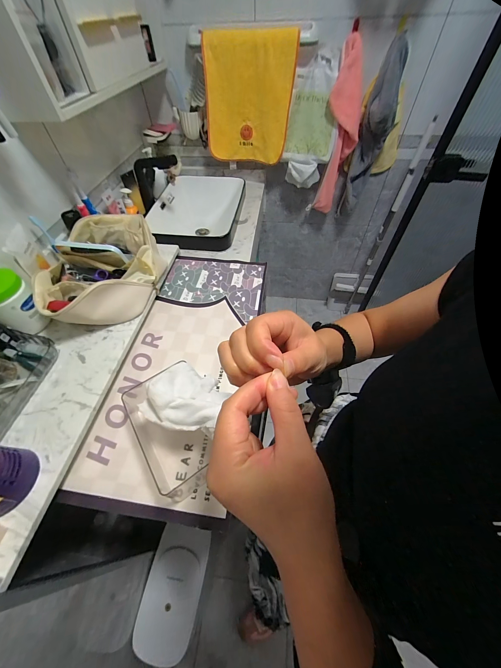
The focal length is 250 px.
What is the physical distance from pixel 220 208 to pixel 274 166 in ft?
0.83

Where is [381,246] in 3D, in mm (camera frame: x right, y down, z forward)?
(552, -369, 1051)

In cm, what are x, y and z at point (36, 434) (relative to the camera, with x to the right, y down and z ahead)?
(-34.4, 16.2, 40.1)

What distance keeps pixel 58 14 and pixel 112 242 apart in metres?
0.39

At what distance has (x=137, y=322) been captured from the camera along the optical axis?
53.9 centimetres

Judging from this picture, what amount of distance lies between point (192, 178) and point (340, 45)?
58.4 cm

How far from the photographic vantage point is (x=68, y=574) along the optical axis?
0.41 meters

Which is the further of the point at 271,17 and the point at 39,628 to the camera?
the point at 271,17

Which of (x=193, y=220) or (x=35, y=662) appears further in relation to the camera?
(x=193, y=220)

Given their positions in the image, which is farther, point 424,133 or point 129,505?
point 424,133

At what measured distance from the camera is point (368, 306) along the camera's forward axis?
4.219 ft

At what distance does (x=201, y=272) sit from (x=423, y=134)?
0.85 metres

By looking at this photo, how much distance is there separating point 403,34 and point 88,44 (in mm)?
764

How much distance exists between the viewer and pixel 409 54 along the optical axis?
2.196 ft

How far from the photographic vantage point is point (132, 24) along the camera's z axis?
0.59 m

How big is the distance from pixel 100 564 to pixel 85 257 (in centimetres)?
63.8

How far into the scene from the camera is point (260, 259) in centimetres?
134.8

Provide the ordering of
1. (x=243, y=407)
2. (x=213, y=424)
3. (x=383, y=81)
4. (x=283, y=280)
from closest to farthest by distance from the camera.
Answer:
(x=243, y=407) → (x=213, y=424) → (x=383, y=81) → (x=283, y=280)

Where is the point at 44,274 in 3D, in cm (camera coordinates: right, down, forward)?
(-41.4, -12.1, 50.1)

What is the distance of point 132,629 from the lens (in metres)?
0.61

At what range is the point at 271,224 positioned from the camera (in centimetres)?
119.1

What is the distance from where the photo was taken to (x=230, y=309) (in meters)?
0.60

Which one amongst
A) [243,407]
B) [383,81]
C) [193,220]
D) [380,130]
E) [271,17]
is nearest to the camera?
[243,407]
